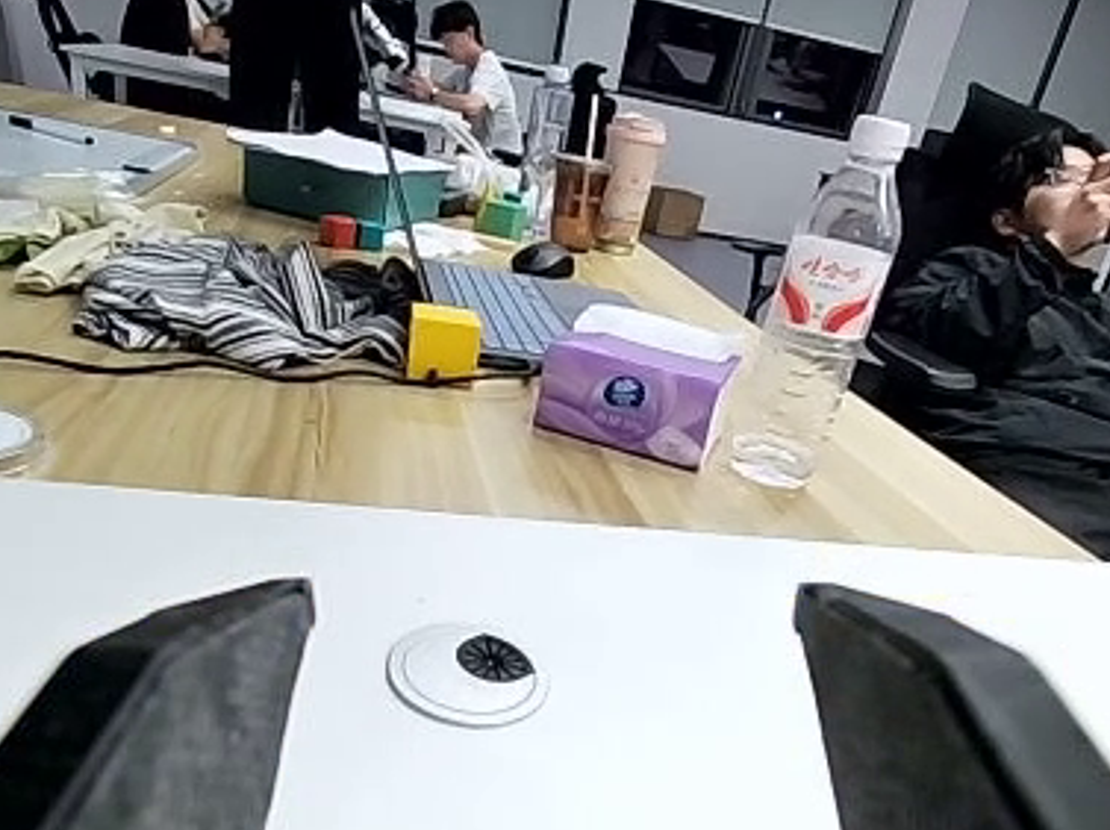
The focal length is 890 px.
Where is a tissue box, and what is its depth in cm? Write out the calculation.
Location: (637, 381)
Edge pixels: (545, 357), (721, 406)
Apparent size = √((721 - 545)² + (406 - 357)²) = 183 px
True size ≈ 12.0 cm
Depth = focal length · true size / apparent size = 890 · 12.0 / 183 = 58.4 cm
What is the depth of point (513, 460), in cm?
54.3
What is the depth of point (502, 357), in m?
0.691
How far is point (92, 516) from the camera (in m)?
0.363
